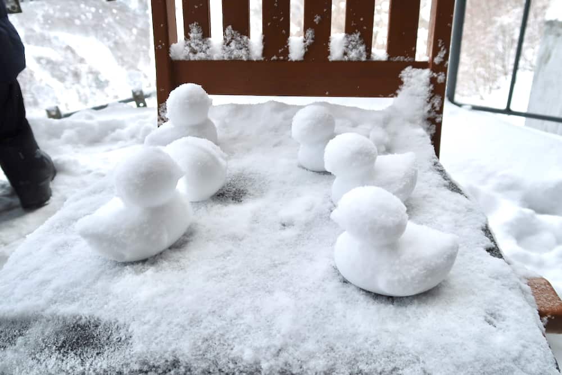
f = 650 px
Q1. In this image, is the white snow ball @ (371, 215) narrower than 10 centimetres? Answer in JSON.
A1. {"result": true}

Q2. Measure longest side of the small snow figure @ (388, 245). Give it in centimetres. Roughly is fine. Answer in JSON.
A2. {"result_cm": 10}

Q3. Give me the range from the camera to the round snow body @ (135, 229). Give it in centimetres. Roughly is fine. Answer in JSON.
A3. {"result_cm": 54}

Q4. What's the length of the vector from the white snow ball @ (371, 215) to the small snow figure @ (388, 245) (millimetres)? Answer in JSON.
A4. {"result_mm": 36}

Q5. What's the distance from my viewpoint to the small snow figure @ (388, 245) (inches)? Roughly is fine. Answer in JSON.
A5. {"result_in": 20}

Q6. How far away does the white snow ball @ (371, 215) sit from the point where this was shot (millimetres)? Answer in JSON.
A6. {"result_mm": 482}

